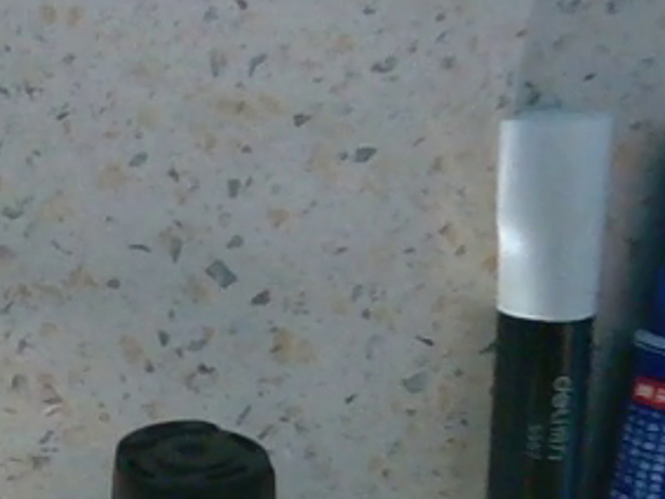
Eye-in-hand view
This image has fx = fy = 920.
<question>Looking at this photo, what's the depth of pixel (111, 201)? Report lengths in cm.</question>
<answer>12.6 centimetres</answer>
<question>What is the true 3D distance from pixel (501, 27) to pixel (457, 27)? Report lengths in cm.</question>
<answer>0.8 centimetres</answer>
<question>am i right that pixel (457, 27) is further from camera than pixel (12, 215)</question>
<answer>yes</answer>
<question>depth of pixel (501, 27)
Report lengths in cm.</question>
<answer>15.0 centimetres</answer>
<question>Please determine how far apart pixel (12, 215) and pixel (548, 102) are. Report lengths in cm.</question>
<answer>8.7 centimetres</answer>
<question>Find the distance between pixel (600, 408) and the camera. Report lengths in cm.</question>
<answer>17.4 centimetres</answer>
<question>Roughly how far is pixel (600, 408) from pixel (226, 57) in the actual scene? Report lengths in cm.</question>
<answer>9.5 centimetres</answer>
<question>Is pixel (548, 102) farther from the camera than pixel (226, 57)?</question>
<answer>yes</answer>
